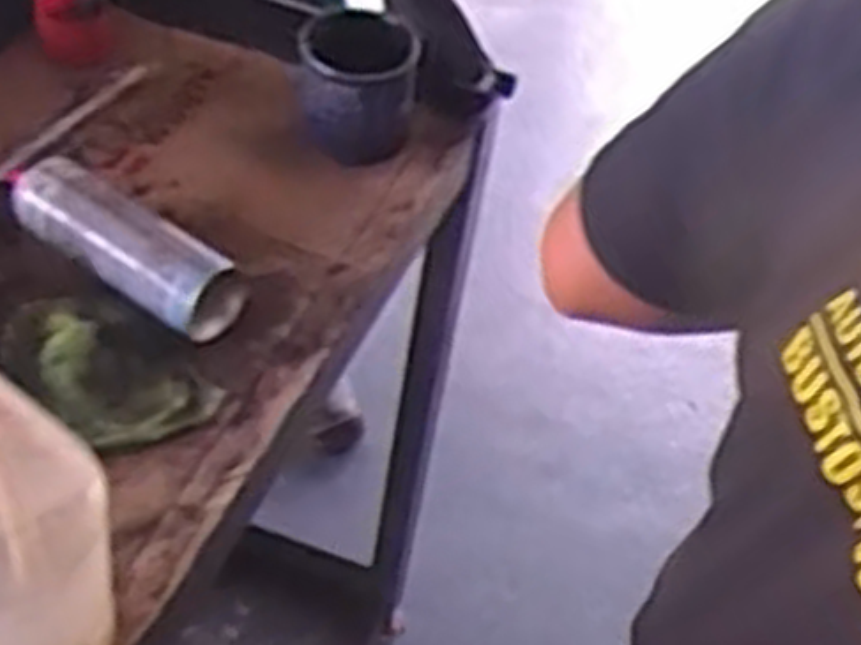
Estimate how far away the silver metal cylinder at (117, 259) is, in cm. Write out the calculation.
Edge pixels: (18, 173), (237, 320)
Actual span ≈ 21.4 cm
Span in pixels = sqrt((237 - 18)^2 + (320 - 173)^2) = 264 px
Focal length ≈ 1370 px
Distance = focal length * actual span / span in pixels = 1370 * 21.4 / 264 = 111.1 cm
